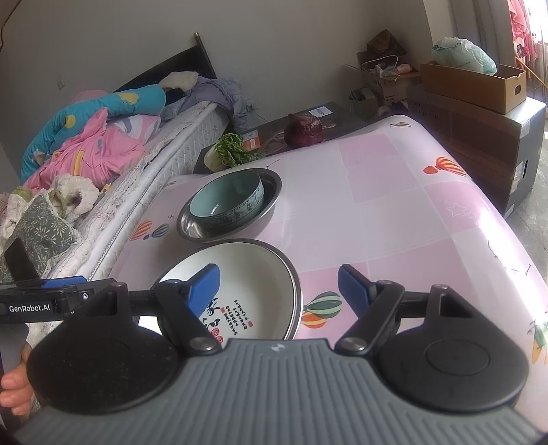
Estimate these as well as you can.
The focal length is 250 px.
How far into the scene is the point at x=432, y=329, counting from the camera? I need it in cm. 5.5 cm.
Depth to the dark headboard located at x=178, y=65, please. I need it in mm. 1598 mm.
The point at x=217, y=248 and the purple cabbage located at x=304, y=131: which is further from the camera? The purple cabbage located at x=304, y=131.
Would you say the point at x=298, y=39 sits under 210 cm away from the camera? Yes.
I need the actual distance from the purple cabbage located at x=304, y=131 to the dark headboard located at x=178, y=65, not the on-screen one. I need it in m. 1.564 m.
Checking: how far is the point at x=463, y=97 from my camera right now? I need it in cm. 65.2 cm.
